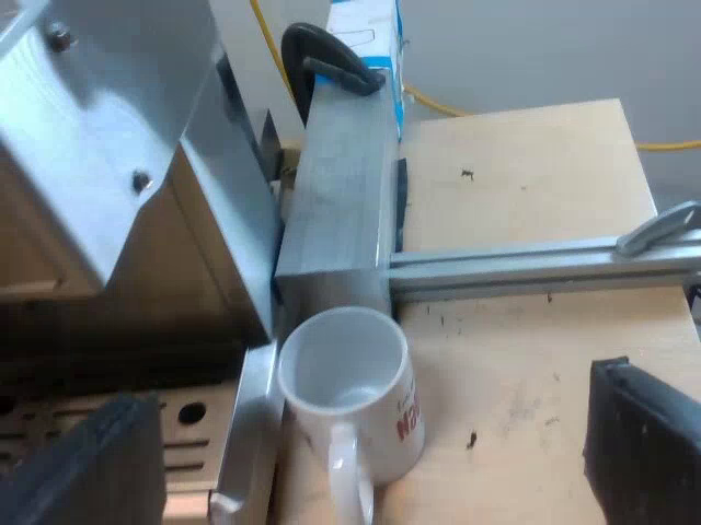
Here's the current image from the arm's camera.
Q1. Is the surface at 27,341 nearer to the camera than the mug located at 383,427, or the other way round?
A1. mug located at 383,427

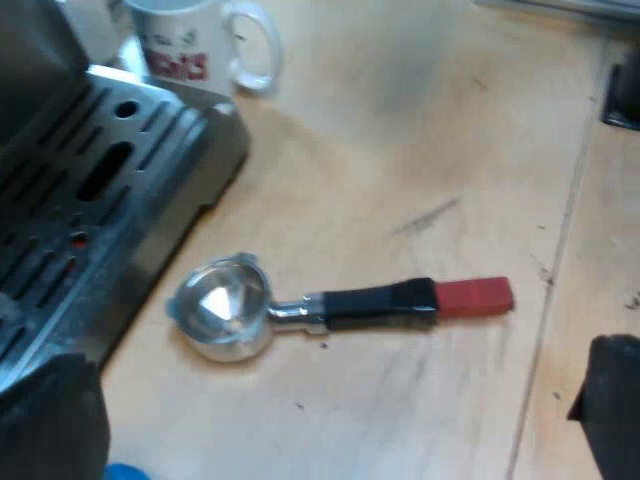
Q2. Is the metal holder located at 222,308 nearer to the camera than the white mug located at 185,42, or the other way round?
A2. metal holder

